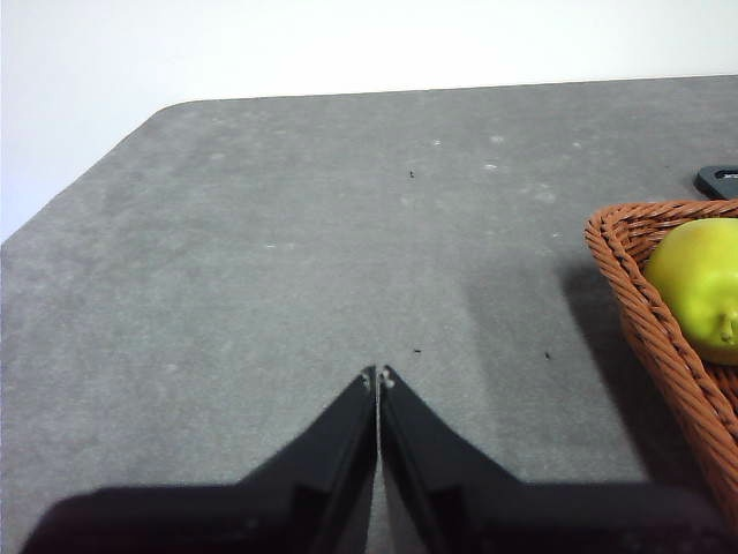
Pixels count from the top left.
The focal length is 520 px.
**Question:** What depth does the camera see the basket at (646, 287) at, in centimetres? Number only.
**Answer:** 23.4

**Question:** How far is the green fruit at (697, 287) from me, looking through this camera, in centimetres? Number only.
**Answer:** 23.0

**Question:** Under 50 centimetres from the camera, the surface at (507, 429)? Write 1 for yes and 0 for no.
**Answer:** 1

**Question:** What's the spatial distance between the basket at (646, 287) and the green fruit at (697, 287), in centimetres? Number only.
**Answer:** 2.0

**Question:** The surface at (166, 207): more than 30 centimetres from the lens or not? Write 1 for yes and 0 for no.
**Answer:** 1

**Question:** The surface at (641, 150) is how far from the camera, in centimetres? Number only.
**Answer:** 51.6

